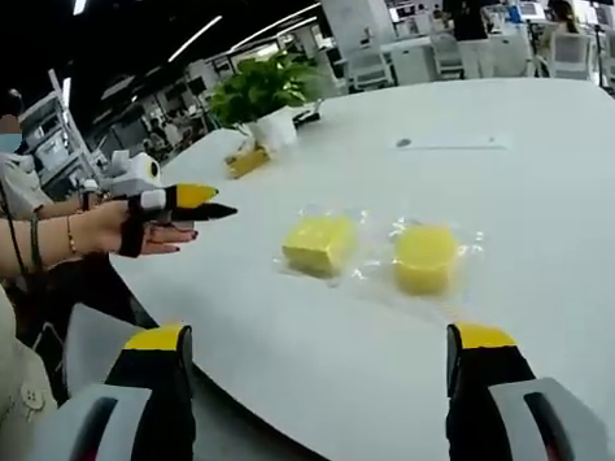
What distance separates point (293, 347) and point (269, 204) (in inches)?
14.53

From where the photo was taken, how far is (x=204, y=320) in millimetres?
399

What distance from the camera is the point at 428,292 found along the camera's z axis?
29.0cm

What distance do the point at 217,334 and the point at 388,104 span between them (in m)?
0.892

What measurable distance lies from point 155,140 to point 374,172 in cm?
600.7

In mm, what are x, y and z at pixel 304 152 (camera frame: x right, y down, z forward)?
(-10, -229, 782)

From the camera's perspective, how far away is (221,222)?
63.9 cm

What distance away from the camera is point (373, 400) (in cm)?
22.3

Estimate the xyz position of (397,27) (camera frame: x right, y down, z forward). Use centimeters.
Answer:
(179.5, -404.7, 416.4)

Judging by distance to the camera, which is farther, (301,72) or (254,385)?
(301,72)

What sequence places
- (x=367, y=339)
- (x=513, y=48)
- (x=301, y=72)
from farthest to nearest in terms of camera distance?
(x=513, y=48), (x=301, y=72), (x=367, y=339)

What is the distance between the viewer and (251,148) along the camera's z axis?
81.3 cm

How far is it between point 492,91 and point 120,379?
1.018 metres

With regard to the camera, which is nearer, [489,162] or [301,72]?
[489,162]

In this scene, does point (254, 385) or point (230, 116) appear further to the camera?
point (230, 116)

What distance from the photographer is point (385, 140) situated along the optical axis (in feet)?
2.100

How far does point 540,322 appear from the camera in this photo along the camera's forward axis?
0.192m

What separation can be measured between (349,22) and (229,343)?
5581 mm

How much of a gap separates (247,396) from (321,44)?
5.994m

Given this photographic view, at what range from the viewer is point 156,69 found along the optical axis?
14.755 ft

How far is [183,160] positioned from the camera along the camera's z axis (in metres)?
1.528

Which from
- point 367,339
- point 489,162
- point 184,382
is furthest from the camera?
point 489,162

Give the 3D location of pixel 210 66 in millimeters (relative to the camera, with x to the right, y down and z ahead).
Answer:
(-2164, -3515, 4924)
